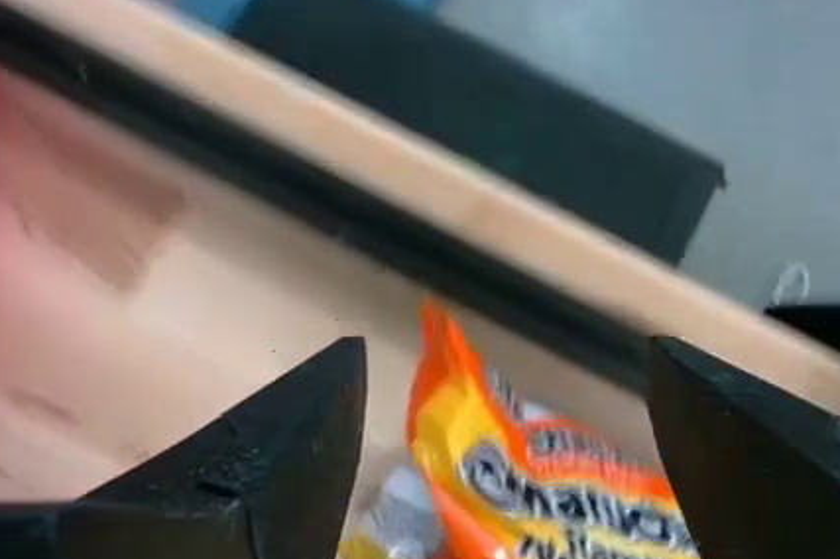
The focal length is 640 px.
> Would you say the orange Maruchan packet is less than 14 centimetres from the gripper's fingertips? Yes or no?
yes
